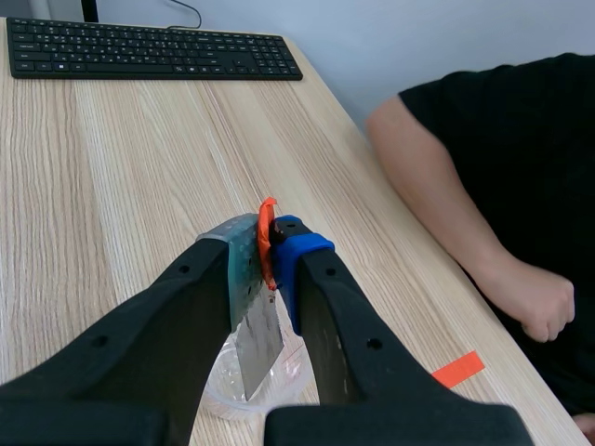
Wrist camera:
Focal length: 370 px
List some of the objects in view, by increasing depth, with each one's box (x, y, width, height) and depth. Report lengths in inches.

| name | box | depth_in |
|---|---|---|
| clear plastic cup | [201, 295, 112, 125] | 11.2 |
| red tape strip | [432, 350, 52, 38] | 15.5 |
| black keyboard | [7, 18, 296, 62] | 19.0 |

